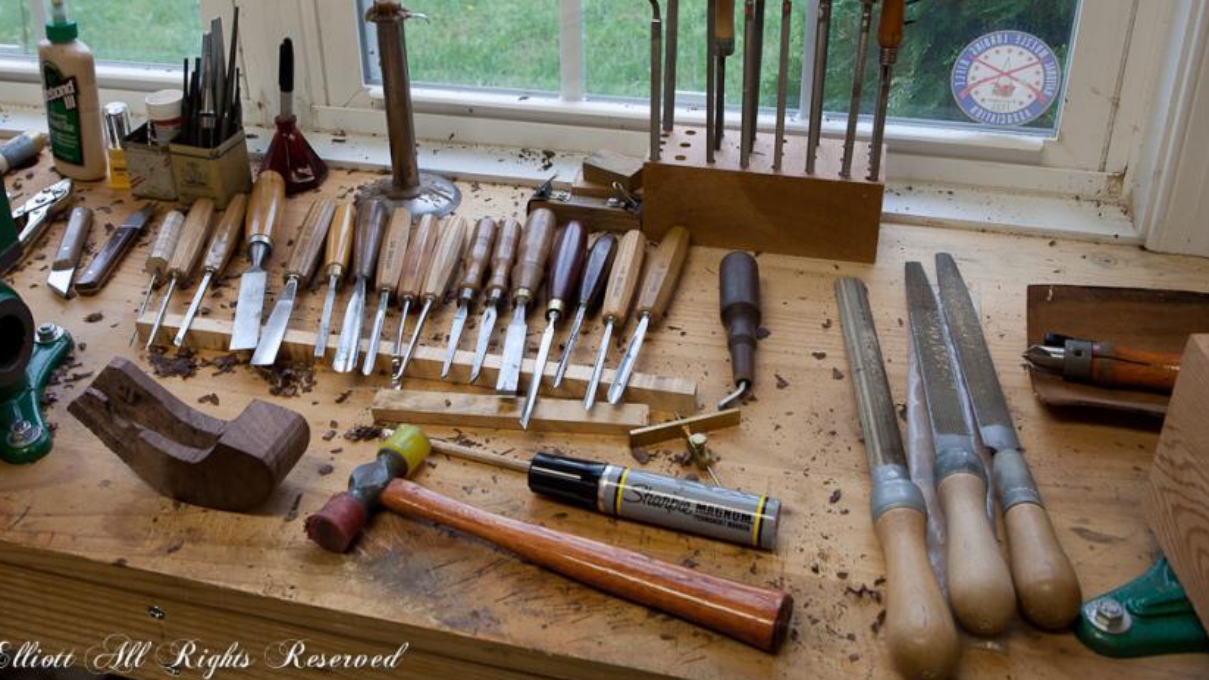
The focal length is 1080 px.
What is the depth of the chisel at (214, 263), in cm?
117.7
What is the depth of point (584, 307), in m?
1.082
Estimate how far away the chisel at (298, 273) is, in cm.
112.5
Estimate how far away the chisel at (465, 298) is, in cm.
110.4
